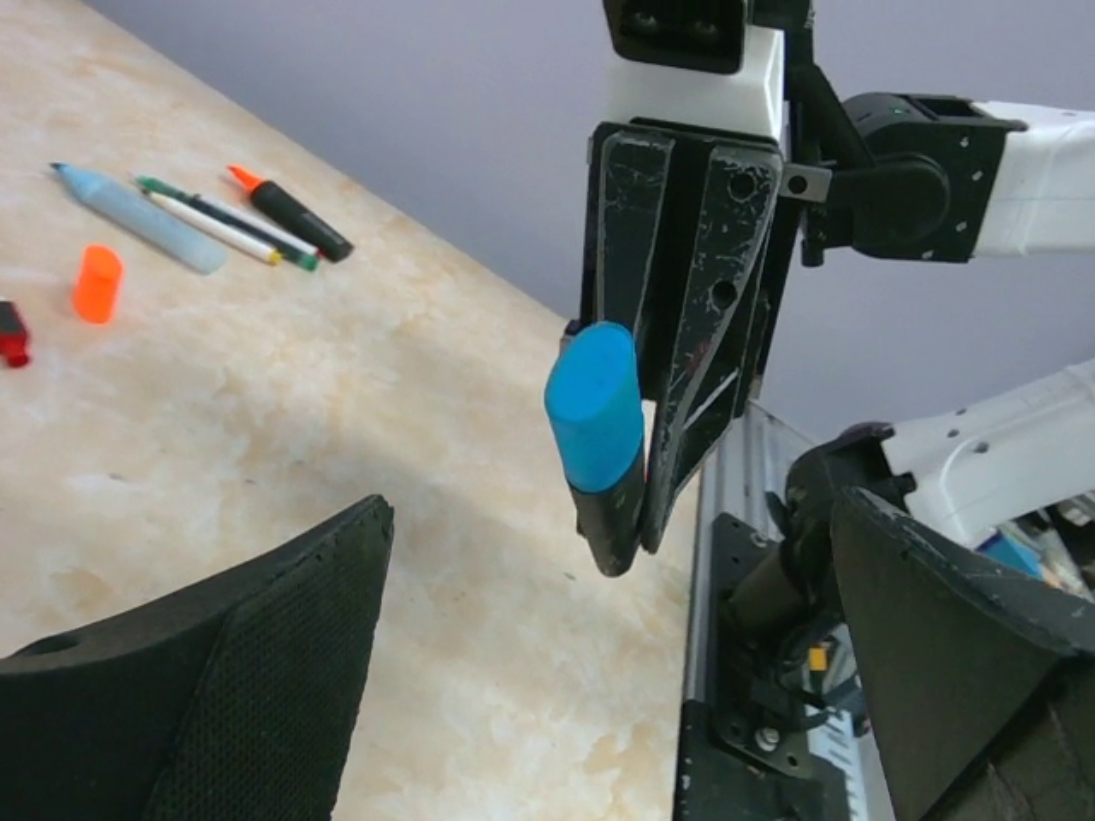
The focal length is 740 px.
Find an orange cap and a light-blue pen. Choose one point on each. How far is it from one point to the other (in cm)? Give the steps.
Orange cap: at (98, 283), depth ≈ 36.4 cm
Light-blue pen: at (103, 195), depth ≈ 42.6 cm
Offset across the image ≈ 7.4 cm
Depth offset = 42.6 − 36.4 = 6.2 cm
Distance = √(offset across the image² + depth offset²) = √(7.4² + 6.2²) = 9.7 cm
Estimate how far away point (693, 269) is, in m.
0.228
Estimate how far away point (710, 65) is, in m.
0.227
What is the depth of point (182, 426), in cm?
36.0
